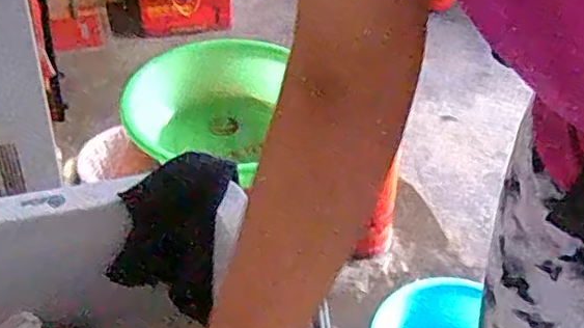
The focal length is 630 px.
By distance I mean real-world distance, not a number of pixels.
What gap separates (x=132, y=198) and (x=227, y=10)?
1769 mm

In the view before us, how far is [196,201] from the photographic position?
1.906ft

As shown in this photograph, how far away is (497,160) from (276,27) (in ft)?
3.76

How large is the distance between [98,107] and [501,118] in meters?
1.19

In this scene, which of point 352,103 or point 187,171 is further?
point 187,171

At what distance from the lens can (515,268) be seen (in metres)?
0.65

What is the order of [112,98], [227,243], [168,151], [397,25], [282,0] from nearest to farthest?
[397,25] < [227,243] < [168,151] < [112,98] < [282,0]

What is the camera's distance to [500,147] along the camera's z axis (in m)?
1.68

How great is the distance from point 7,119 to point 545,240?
0.61 metres

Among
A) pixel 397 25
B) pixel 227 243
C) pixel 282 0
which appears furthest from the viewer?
pixel 282 0

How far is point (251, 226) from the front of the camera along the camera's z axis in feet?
1.37

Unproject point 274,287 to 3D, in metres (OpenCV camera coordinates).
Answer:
(-0.012, 0.080, 0.413)

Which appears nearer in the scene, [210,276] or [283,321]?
[283,321]

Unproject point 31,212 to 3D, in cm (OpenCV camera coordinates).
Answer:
(-22.7, 4.2, 54.9)

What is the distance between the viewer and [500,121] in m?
1.71

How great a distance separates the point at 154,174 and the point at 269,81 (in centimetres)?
55.1

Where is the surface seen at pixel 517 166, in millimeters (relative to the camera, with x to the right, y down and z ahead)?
(221, 3, 621)

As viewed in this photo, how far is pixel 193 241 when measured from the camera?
1.892 feet

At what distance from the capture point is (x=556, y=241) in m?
0.59

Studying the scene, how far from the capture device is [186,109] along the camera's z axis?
106.5 centimetres

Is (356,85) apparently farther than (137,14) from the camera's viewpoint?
No

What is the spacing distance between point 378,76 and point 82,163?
1.12 meters

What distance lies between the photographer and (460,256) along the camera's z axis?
1467 millimetres
